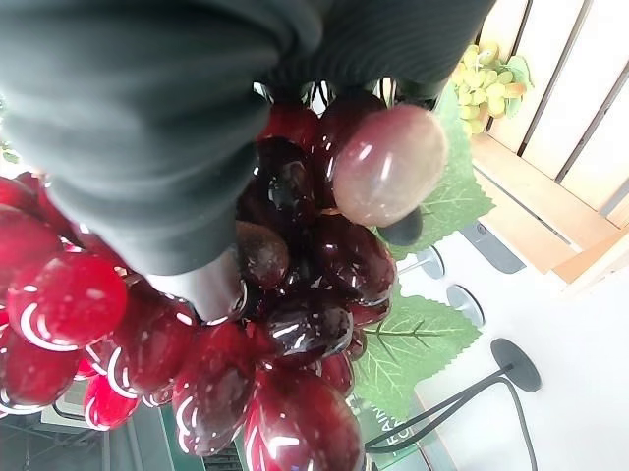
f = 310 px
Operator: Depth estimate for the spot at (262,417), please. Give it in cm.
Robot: ~9.2cm
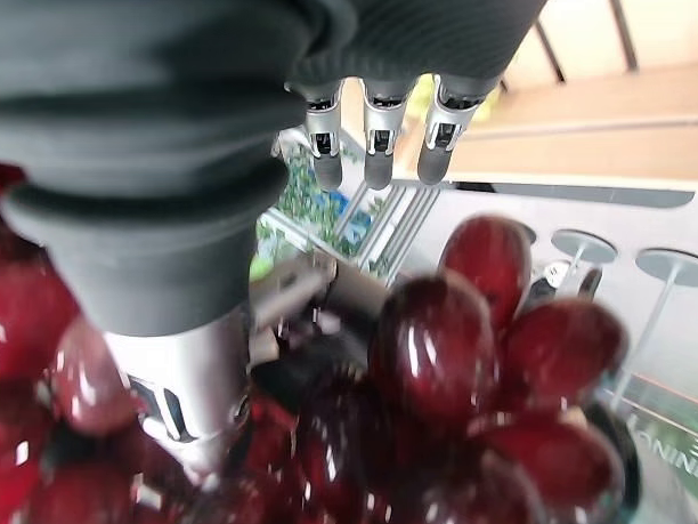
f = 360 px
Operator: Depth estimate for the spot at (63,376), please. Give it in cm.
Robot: ~7.7cm
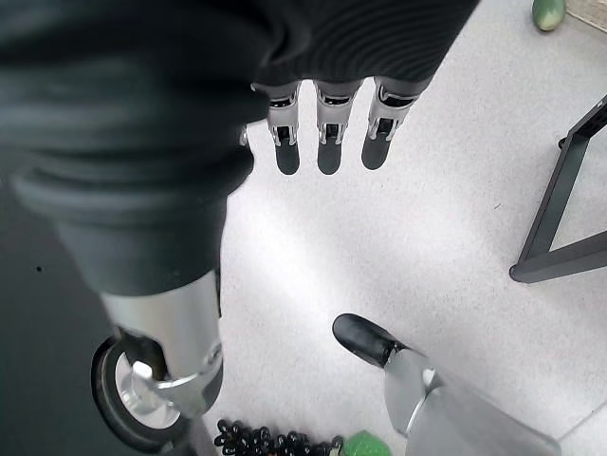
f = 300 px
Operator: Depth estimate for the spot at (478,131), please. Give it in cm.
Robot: ~65.1cm
